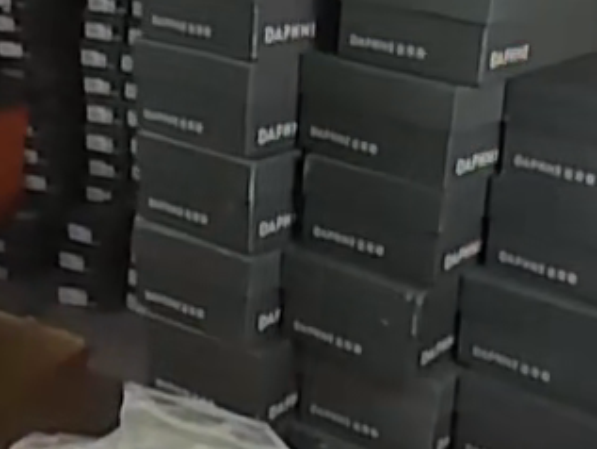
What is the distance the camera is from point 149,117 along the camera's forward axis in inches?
43.28

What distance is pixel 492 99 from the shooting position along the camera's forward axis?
1.000m

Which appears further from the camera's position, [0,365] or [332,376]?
[0,365]

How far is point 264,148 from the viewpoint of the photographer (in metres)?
1.056

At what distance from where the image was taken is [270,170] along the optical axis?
106.7 cm

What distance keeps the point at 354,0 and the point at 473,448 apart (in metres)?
0.445

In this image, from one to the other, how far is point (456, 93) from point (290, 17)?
0.182 metres

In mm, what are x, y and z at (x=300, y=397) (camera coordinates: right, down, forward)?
(2, 177, 1151)

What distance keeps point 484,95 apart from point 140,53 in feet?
1.149

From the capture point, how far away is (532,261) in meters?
1.034

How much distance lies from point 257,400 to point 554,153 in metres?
0.379

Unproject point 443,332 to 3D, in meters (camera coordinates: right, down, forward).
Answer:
(0.139, 0.103, 1.063)

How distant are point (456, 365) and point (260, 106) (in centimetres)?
31.6

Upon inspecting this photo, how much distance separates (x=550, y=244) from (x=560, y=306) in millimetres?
58

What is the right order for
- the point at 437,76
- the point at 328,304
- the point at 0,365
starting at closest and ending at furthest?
1. the point at 437,76
2. the point at 328,304
3. the point at 0,365

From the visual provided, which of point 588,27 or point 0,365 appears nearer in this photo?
point 588,27

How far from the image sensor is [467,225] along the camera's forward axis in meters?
1.031

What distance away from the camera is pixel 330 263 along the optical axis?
3.546ft

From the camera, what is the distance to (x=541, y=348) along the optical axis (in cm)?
104.0

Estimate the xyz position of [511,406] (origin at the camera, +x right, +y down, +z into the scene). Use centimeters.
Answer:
(20.3, 17.3, 106.3)

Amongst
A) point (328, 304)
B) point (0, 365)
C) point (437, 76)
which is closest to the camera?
point (437, 76)

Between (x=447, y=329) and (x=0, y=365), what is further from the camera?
(x=0, y=365)

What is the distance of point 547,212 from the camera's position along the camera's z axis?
1.017 m
